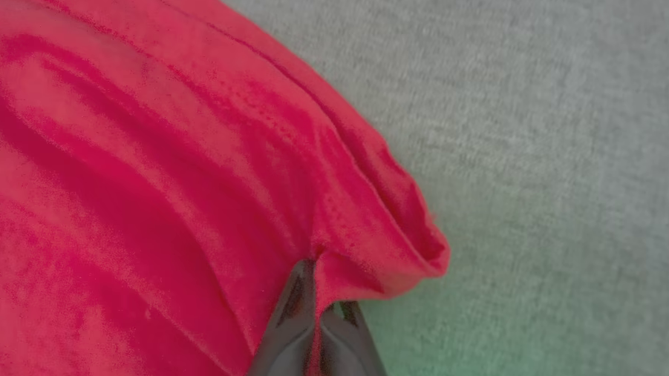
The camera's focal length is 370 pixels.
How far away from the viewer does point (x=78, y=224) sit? 0.096 m
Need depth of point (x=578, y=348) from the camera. 0.094 m
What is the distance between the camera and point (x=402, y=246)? 0.094 m
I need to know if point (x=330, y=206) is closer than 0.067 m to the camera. nope
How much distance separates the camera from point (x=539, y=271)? 0.097 m
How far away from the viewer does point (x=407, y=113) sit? 0.106 m
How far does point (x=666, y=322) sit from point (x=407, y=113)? 0.089 m
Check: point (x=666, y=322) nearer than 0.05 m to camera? nope
